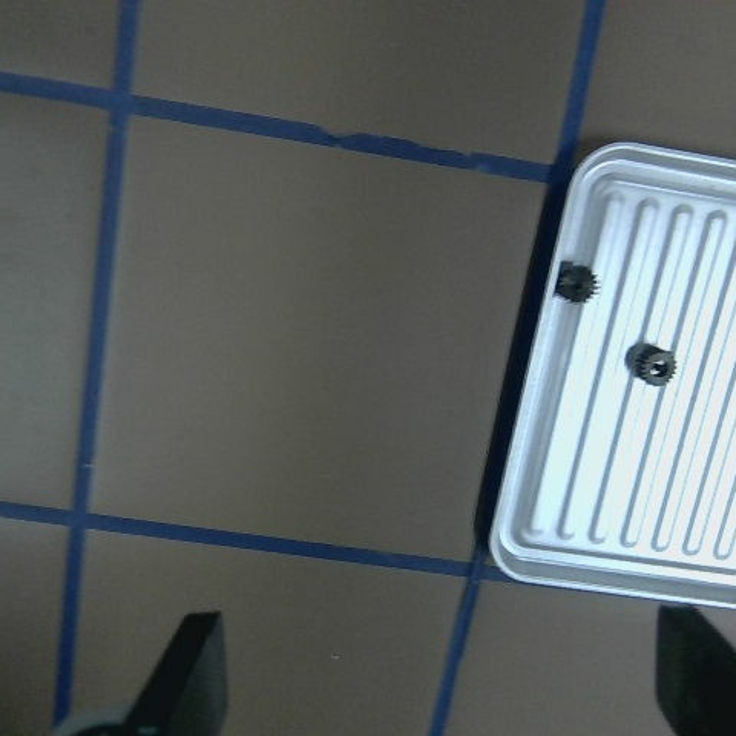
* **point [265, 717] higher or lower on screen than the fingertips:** lower
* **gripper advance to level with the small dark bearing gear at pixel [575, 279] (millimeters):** 243
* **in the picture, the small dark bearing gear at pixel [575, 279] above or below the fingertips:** above
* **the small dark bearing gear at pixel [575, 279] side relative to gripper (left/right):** right
